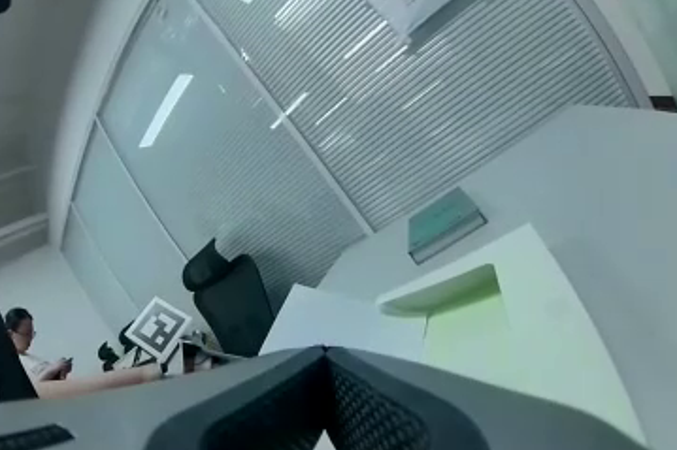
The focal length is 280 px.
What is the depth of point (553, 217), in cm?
37.6
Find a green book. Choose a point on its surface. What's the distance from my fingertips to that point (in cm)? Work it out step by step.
Where the fingertips would meet: pixel (315, 347), depth ≈ 10.7 cm
Green book: pixel (451, 217), depth ≈ 59.8 cm
Ahead = object depth − fingertip depth = 59.8 − 10.7 = 49.1 cm
Right of the fingertips ≈ 26.6 cm
Down from the fingertips ≈ -4.3 cm
Total distance = √(ahead² + right² + down²) = √(49.1² + 26.6² + (-4.3)²) = 56.0 cm
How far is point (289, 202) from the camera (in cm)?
127.9
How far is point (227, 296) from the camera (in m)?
1.345
